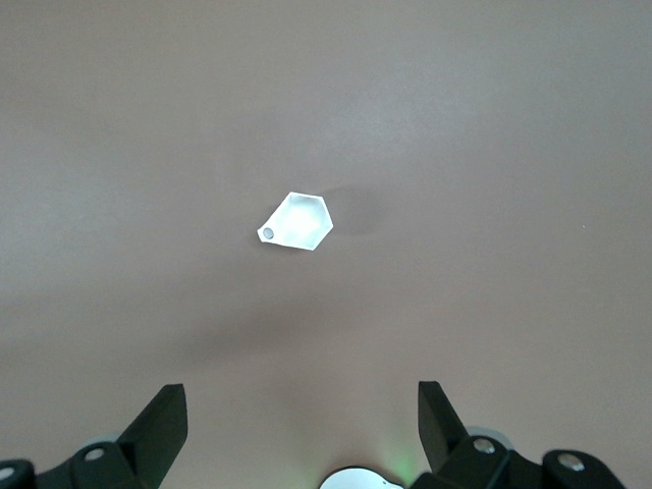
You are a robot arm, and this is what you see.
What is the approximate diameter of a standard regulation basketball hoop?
A standard basketball hoop has an inner diameter of about 45 centimetres, or 18 inches.

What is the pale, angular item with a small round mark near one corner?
A small white dish-like piece

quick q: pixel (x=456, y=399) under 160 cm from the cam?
Yes

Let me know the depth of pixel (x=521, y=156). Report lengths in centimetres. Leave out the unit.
63.3

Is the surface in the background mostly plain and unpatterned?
Yes, the background surface is mostly plain and unpatterned.

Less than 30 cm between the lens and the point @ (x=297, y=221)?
No

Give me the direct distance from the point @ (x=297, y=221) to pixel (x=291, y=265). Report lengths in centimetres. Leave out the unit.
7.9

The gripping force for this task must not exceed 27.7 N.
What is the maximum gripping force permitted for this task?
27.7 N

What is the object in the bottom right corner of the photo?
A black gripper finger

